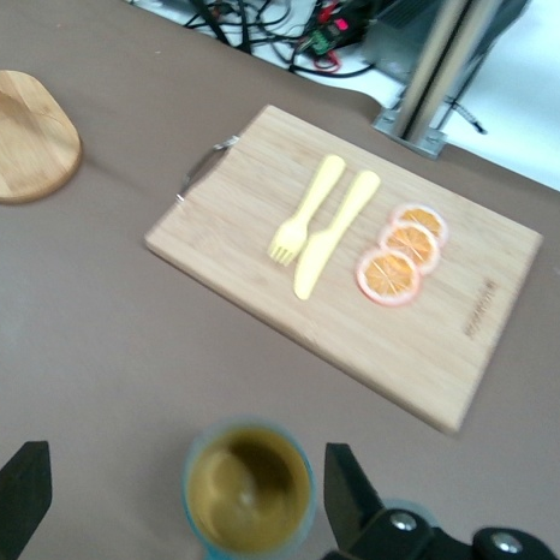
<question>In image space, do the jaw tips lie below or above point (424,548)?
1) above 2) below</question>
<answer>1</answer>
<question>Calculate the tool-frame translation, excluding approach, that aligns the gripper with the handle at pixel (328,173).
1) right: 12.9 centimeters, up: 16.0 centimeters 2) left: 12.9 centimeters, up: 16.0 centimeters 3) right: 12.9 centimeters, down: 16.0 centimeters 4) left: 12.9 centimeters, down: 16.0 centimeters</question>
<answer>1</answer>
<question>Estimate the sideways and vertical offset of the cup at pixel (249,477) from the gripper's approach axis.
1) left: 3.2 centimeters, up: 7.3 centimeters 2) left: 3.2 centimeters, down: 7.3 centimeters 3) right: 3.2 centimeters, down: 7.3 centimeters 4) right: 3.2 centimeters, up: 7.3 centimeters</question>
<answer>3</answer>
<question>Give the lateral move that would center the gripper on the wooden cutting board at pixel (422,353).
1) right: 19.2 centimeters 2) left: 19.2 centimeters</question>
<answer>1</answer>
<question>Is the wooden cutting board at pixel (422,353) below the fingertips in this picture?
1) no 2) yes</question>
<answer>1</answer>
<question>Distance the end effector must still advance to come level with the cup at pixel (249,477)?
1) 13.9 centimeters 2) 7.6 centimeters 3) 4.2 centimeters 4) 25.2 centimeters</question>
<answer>1</answer>
